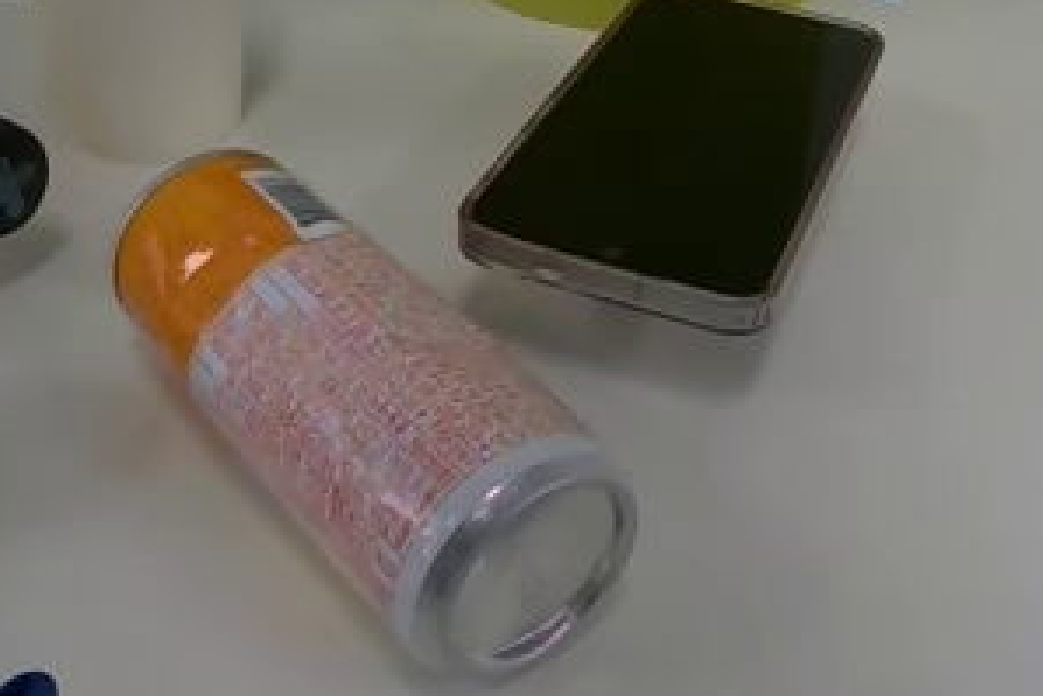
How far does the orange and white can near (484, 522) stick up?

Approximately 5.3 cm.

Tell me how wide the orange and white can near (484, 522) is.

Approximately 5.3 cm.

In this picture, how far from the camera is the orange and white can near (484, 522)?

Approximately 24.2 cm.

